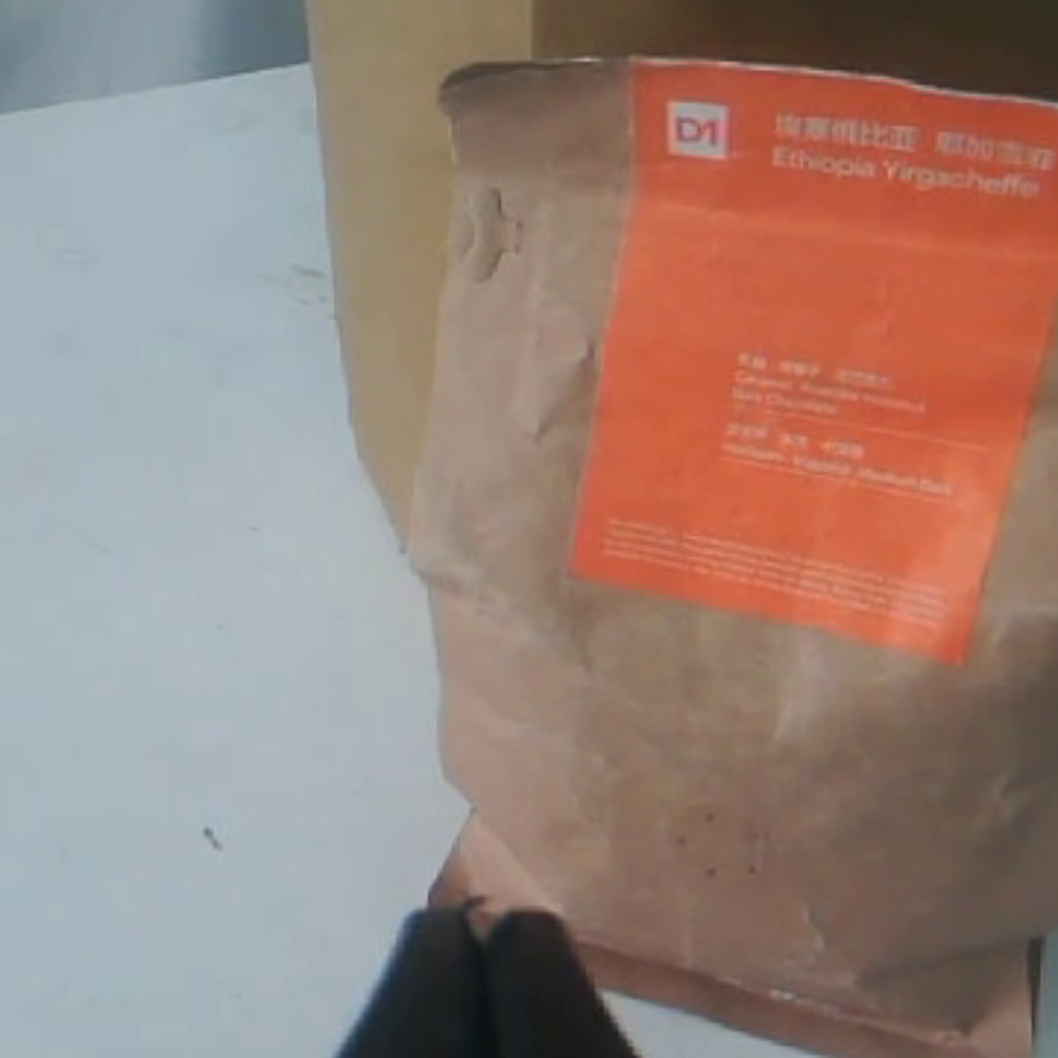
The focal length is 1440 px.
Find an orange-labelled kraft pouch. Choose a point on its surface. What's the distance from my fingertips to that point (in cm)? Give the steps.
Where the fingertips would meet: at (483, 1014), depth: about 12.0 cm
Orange-labelled kraft pouch: at (822, 546), depth: about 24.8 cm
Forward = object depth - fingertip depth = 24.8 - 12.0 = 12.8 cm
Right of the fingertips: about 6.0 cm
Down from the fingertips: about -4.6 cm
Straight-line distance = sqrt(forward^2 + right^2 + down^2) = sqrt(12.8^2 + 6.0^2 + (-4.6)^2) = 14.9 cm
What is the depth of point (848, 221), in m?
0.239
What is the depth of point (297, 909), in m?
0.329
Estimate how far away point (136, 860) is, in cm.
34.3
